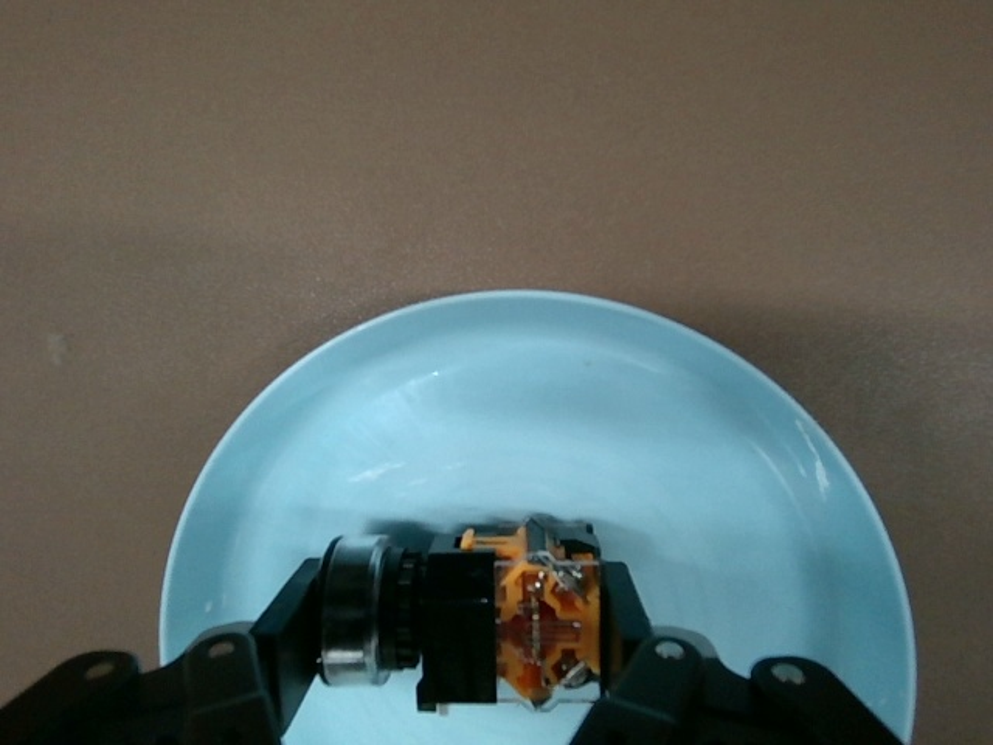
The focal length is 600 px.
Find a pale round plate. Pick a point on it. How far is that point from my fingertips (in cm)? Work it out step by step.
Where the fingertips would meet: at (463, 606), depth ≈ 16.4 cm
Pale round plate: at (484, 407), depth ≈ 15.7 cm
Ahead = object depth - fingertip depth = 15.7 - 16.4 = -0.7 cm
Right of the fingertips ≈ 0.6 cm
Down from the fingertips ≈ -5.5 cm
Straight-line distance = √(ahead² + right² + down²) = √((-0.7)² + 0.6² + (-5.5)²) = 5.6 cm
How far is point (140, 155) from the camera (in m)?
0.17
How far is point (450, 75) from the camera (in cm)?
16.0
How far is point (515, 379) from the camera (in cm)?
15.6
